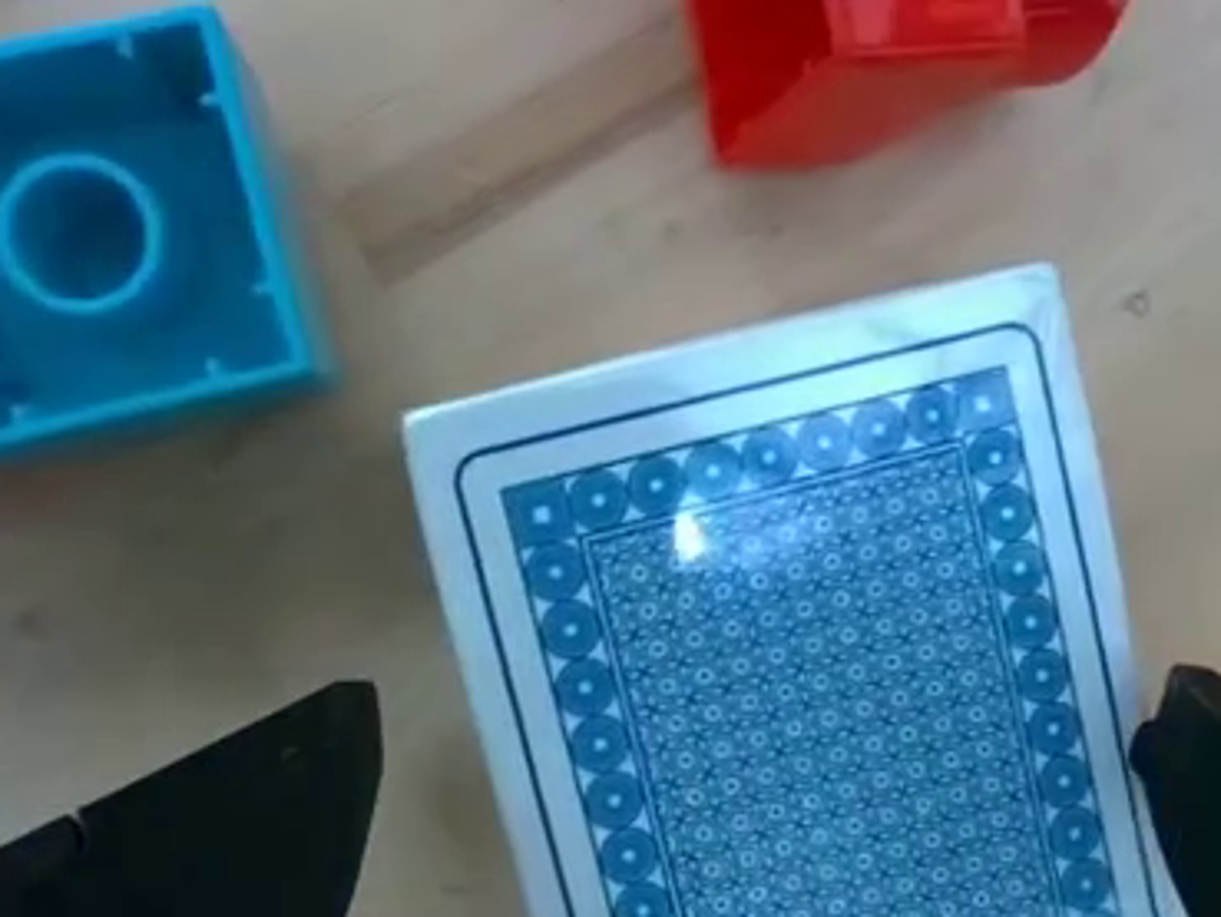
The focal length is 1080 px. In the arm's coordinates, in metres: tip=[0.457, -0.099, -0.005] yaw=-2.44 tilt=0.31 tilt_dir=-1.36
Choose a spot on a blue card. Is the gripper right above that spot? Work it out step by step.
Blue card: at (766, 524)
Going straight down, the gripper lands at: (760, 719)
Error right in the image ≈ -0.001 m
Error up in the image ≈ 0.020 m
Image right, in the arm's axes = (cos(yaw), sin(yaw)) = (cos(-2.44), sin(-2.44)) = (-0.764, -0.645)
Image up, in the arm's axes = (-sin(yaw), cos(yaw)) = (0.645, -0.764)
Move = error right × image right + error up × image up = -0.001 × (-0.764, -0.645) + 0.020 × (0.645, -0.764) = (0.014, -0.015) m
Goal = tip + move = (0.457, -0.099) + (0.014, -0.015) = (0.471, -0.114) m
Length of the move = √(0.014² + (-0.015)²) = 0.021 m
Lined up (within 0.02 m)? 0.021 ≥ 0.02, so no
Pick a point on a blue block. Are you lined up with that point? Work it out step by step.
Blue block: at (74, 220)
Going straight down, the gripper lands at: (760, 719)
Error right in the image ≈ -0.062 m
Error up in the image ≈ 0.048 m
Image right, in the arm's axes = (cos(yaw), sin(yaw)) = (cos(-2.44), sin(-2.44)) = (-0.764, -0.645)
Image up, in the arm's axes = (-sin(yaw), cos(yaw)) = (0.645, -0.764)
Move = error right × image right + error up × image up = -0.062 × (-0.764, -0.645) + 0.048 × (0.645, -0.764) = (0.078, 0.003) m
Goal = tip + move = (0.457, -0.099) + (0.078, 0.003) = (0.535, -0.096) m
Length of the move = √(0.078² + 0.003²) = 0.078 m
Lined up (within 0.02 m)? 0.078 ≥ 0.02, so no
